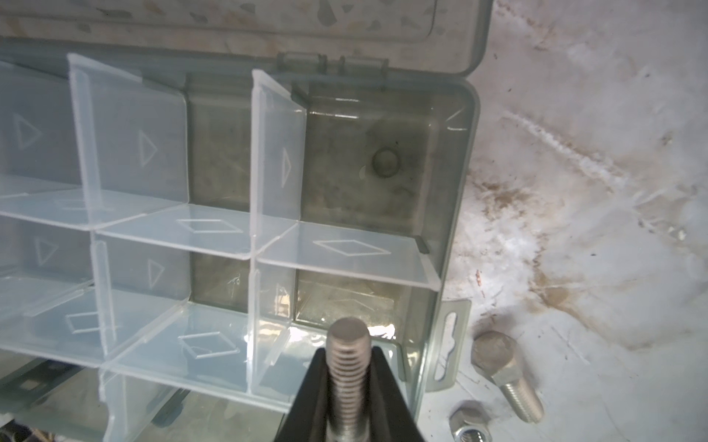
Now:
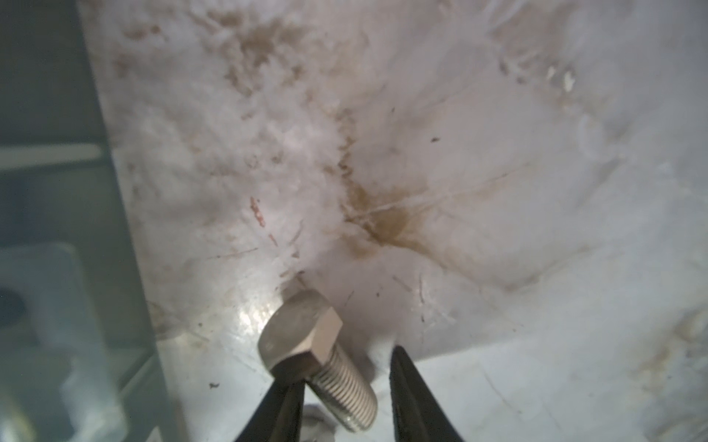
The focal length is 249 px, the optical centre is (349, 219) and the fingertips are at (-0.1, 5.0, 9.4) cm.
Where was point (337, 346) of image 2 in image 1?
[520, 363]
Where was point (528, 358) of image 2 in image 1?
[637, 398]
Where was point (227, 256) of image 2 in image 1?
[453, 298]
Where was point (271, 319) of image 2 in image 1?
[476, 344]
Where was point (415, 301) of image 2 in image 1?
[563, 345]
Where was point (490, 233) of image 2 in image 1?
[620, 311]
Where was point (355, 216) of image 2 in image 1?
[536, 288]
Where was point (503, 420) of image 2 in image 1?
out of view
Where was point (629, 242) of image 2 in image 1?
out of view
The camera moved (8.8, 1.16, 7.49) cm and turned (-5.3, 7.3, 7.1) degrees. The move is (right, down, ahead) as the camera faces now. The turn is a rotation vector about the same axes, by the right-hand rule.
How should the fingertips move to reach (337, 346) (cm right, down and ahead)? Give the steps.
In image 1: (520, 363)
Lens distortion: small
Corrected for the turn = (520, 363) rotated by (5.3, -7.3, -7.1) degrees = (484, 307)
Shift in x = 484 - 337 = 147 px
Pixels from centre = 484 - 349 = 135 px
Depth = (focal length * move right - pixels from centre * move ahead) / shift = (249 * 8.8 - 135 * 7.49) / 147 = (2191.2 - 1011.15) / 147 = 1180.05 / 147 = 8.0 cm
Right of the camera ≈ -0.4 cm
Down from the camera ≈ 3.8 cm
From the fingertips = (right, down, depth) - fingertips = (-0.4, 3.8, 8.0) - (-0.1, 5.0, 9.4) = (-0.3, -1.2, -1.4) cm
Between the fingers? maybe
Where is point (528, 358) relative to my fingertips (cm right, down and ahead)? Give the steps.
In image 1: (637, 398)
Lens distortion: small
Corrected for the turn = (637, 398) rotated by (5.3, -7.3, -7.1) degrees = (575, 318)
Shift in x = 575 - 528 = 47 px
Pixels from centre = 575 - 349 = 226 px
Depth = (focal length * move right - pixels from centre * move ahead) / shift = (249 * 8.8 - 226 * 7.49) / 47 = (2191.2 - 1692.74) / 47 = 498.46 / 47 = 10.6 cm
Right of the camera ≈ 7.7 cm
Down from the camera ≈ 5.5 cm
From the fingertips = (right, down, depth) - fingertips = (7.7, 5.5, 10.6) - (-0.1, 5.0, 9.4) = (7.8, 0.5, 1.2) cm
Between the fingers? no
